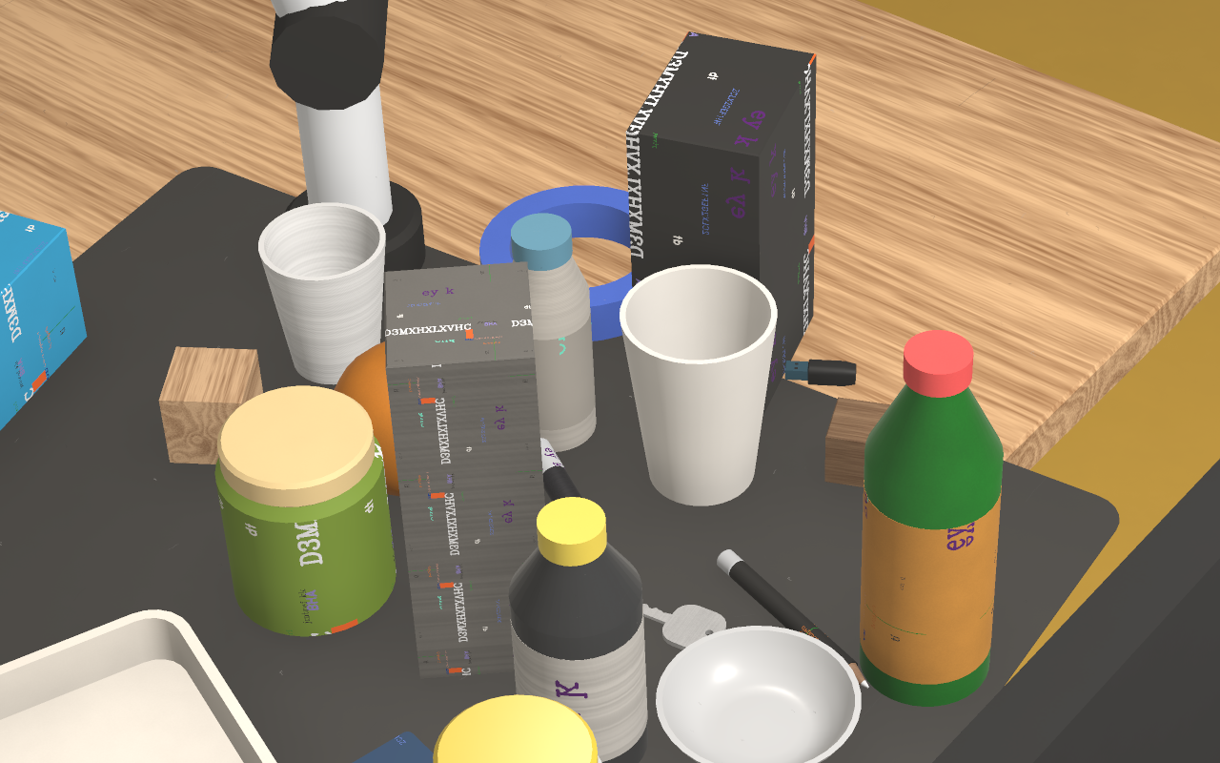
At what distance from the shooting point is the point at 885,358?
156.7cm

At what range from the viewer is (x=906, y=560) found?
4.317 ft

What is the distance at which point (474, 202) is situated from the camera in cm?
168.5

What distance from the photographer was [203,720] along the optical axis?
137.9cm

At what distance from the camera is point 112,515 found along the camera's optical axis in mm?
1494

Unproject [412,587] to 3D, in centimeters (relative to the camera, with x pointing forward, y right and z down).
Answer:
(135.9, -9.1, 9.5)

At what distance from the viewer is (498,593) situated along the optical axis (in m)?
1.365

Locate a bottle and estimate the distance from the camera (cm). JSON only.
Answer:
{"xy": [582, 628], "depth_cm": 128.0}

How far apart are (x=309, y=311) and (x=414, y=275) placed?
216 millimetres

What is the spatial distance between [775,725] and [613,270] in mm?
356

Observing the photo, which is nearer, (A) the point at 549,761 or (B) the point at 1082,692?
(B) the point at 1082,692

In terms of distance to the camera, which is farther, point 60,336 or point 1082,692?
point 60,336

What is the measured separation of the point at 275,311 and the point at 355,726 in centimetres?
31.6

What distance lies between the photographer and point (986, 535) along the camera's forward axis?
4.320 feet

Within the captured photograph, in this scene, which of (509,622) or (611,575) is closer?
(611,575)

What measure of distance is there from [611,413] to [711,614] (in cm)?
16.0

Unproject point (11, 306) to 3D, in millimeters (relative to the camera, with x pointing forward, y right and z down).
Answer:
(1526, -309, -39)

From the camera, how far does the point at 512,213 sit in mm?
1635
